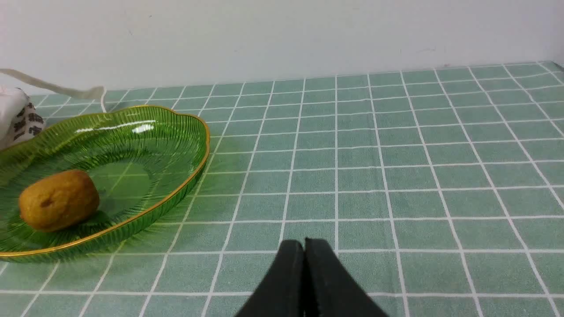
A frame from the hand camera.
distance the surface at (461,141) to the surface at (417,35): 21 centimetres.
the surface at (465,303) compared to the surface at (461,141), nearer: The surface at (465,303).
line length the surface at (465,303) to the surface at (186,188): 26 centimetres.
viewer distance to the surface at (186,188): 38 centimetres.
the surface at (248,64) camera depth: 61 centimetres.
